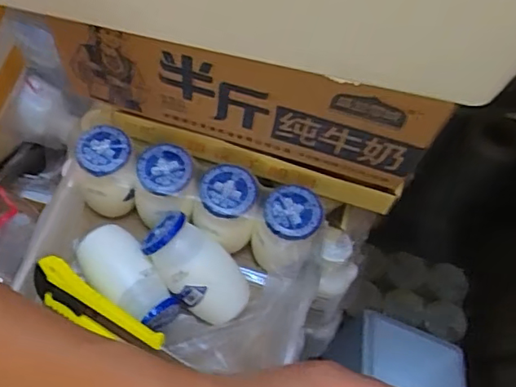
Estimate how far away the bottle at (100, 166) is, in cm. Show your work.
Opposite edges: (104, 124), (107, 218)
True span ≈ 8.7 cm
Span in the image = √((107 - 104)² + (218 - 124)²) = 94 px
Focal length ≈ 550 px
Depth = focal length · true span / span in the image = 550 · 8.7 / 94 = 50.9 cm
